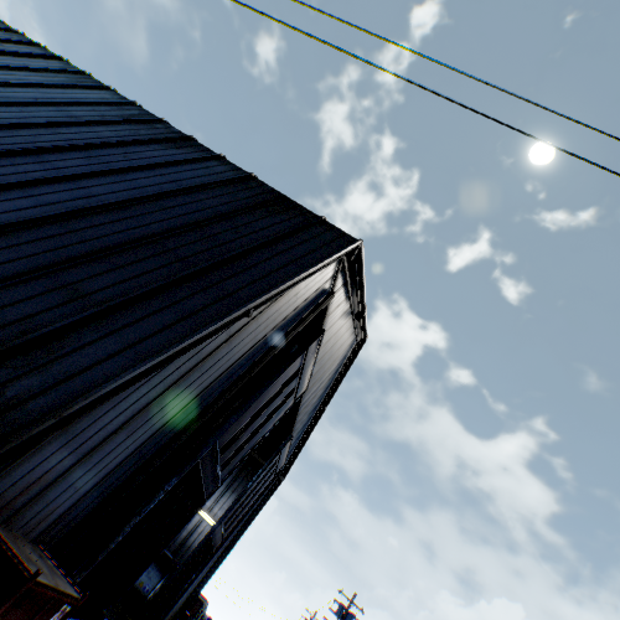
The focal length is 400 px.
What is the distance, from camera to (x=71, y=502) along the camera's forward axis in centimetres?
776

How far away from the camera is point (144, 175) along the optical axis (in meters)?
11.1

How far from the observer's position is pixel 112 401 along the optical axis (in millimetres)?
6910

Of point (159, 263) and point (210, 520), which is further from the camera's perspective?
point (210, 520)

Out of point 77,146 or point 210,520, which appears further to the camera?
point 210,520

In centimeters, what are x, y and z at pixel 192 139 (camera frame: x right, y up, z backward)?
(-414, 599, -1401)

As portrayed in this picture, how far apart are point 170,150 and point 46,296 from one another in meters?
7.55

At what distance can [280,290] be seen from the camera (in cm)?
901

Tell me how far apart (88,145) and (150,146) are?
71.3 inches

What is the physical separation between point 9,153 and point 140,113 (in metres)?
5.66

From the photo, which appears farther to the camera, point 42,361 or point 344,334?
point 344,334

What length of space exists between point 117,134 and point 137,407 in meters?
9.15

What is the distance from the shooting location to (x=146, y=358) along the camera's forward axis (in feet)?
21.8

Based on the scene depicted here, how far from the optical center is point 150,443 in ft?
29.6

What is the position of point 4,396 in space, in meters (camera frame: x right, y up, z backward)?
(-4.07, -1.14, -5.57)

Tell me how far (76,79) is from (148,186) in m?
7.98

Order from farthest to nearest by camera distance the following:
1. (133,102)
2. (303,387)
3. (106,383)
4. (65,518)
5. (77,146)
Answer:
(303,387) → (133,102) → (77,146) → (65,518) → (106,383)

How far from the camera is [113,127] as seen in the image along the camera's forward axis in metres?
12.8

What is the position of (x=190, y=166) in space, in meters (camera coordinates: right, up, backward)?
(-3.72, 4.43, -12.35)

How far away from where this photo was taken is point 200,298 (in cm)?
806

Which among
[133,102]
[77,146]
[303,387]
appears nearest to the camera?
[77,146]

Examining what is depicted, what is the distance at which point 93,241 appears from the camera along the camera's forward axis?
332 inches

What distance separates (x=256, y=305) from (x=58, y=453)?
409cm
